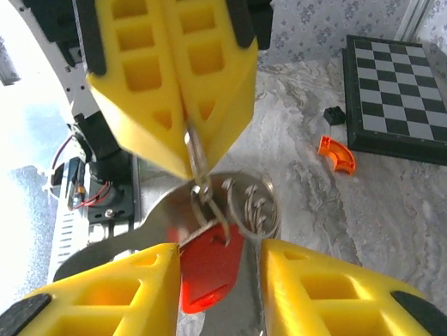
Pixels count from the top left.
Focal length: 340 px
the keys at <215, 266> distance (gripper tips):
1.3 cm
